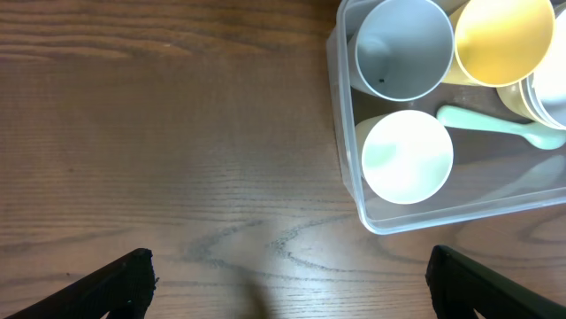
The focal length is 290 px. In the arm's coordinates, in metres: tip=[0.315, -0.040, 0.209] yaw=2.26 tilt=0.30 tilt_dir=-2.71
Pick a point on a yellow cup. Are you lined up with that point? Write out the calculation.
Yellow cup: pixel (504, 27)
Going straight down, the gripper lands at: (268, 157)
Gap right in the picture ≈ 0.192 m
Gap up in the picture ≈ 0.120 m
Picture right, in the arm's axes = (cos(yaw), sin(yaw)) = (cos(2.26), sin(2.26)) = (-0.636, 0.772)
Picture up, in the arm's axes = (-sin(yaw), cos(yaw)) = (-0.772, -0.636)
Move = gap right × picture right + gap up × picture up = 0.192 × (-0.636, 0.772) + 0.120 × (-0.772, -0.636) = (-0.215, 0.072) m
Target = tip + move = (0.315, -0.040) + (-0.215, 0.072) = (0.100, 0.032) m
Distance to move = √((-0.215)² + 0.072²) = 0.227 m
Lined up (within 0.02 m)? 0.227 ≥ 0.02, so no
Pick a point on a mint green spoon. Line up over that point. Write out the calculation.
Mint green spoon: pixel (546, 137)
Going straight down, the gripper lands at: (268, 157)
Gap right in the picture ≈ 0.306 m
Gap up in the picture ≈ 0.025 m
Picture right, in the arm's axes = (cos(yaw), sin(yaw)) = (cos(2.26), sin(2.26)) = (-0.636, 0.772)
Picture up, in the arm's axes = (-sin(yaw), cos(yaw)) = (-0.772, -0.636)
Move = gap right × picture right + gap up × picture up = 0.306 × (-0.636, 0.772) + 0.025 × (-0.772, -0.636) = (-0.214, 0.220) m
Target = tip + move = (0.315, -0.040) + (-0.214, 0.220) = (0.101, 0.180) m
Distance to move = √((-0.214)² + 0.220²) = 0.307 m
Lined up already (within 0.02 m)? 0.307 ≥ 0.02, so no
